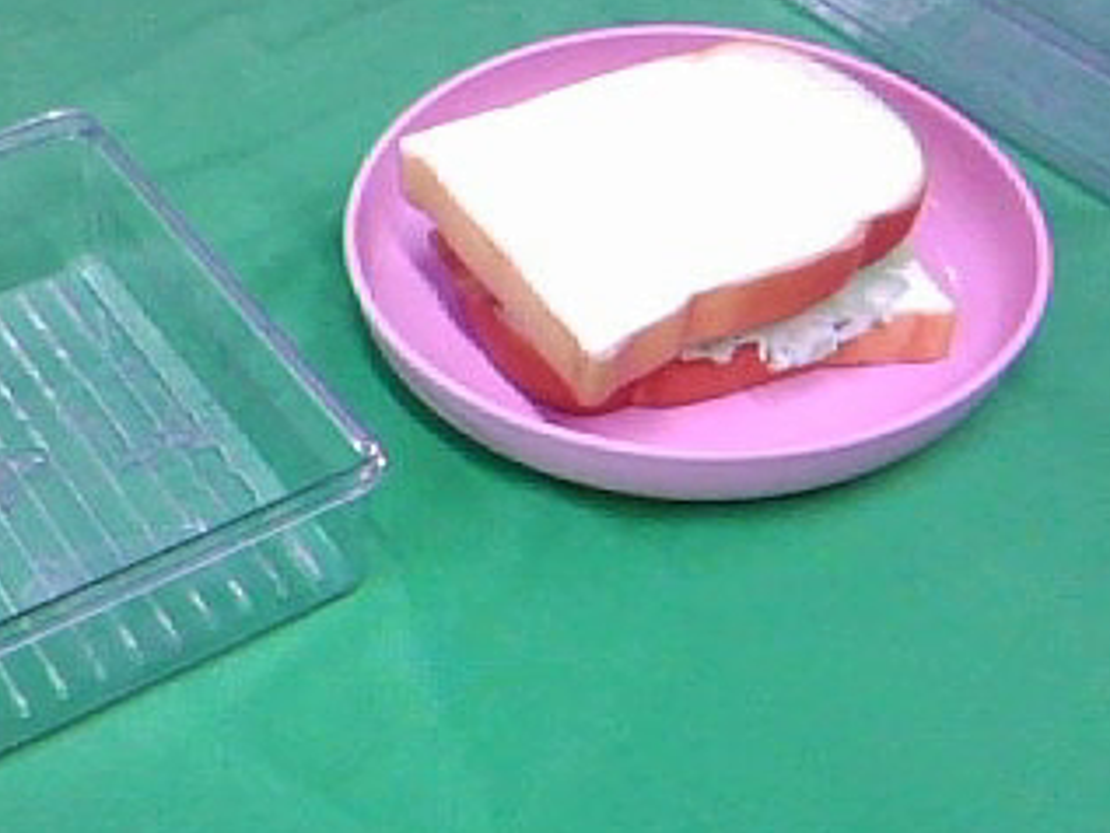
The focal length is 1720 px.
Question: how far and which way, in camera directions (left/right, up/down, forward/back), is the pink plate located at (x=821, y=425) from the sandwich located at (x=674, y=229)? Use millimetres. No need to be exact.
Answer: 44mm right, 56mm down and 5mm forward.

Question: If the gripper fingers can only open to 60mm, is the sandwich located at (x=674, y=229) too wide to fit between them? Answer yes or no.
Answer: Yes.

